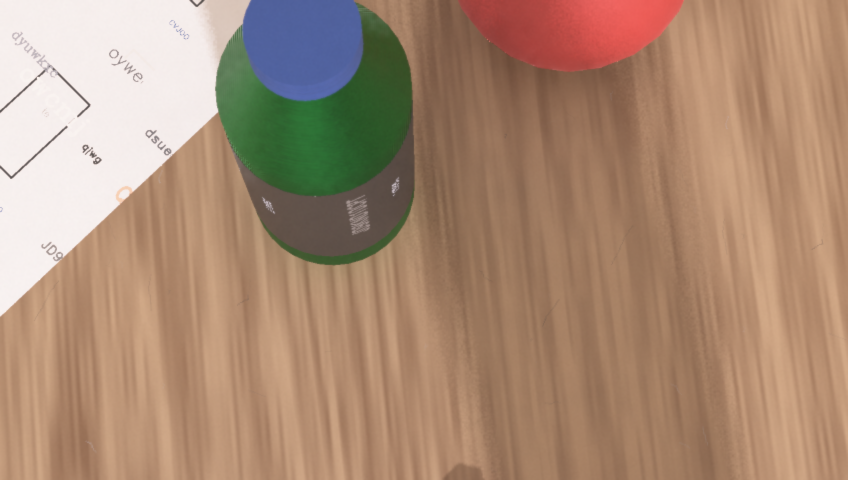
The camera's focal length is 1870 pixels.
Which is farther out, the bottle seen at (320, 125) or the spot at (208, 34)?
I think the spot at (208, 34).

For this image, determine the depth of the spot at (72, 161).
It's roughly 63.0 cm from the lens.

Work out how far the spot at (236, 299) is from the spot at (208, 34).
That's roughly 9.3 cm.

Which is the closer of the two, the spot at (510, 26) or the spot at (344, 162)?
The closer one is the spot at (344, 162).

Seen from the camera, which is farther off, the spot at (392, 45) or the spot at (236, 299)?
The spot at (236, 299) is the farther one.

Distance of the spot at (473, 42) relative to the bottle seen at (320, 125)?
roughly 15.8 cm

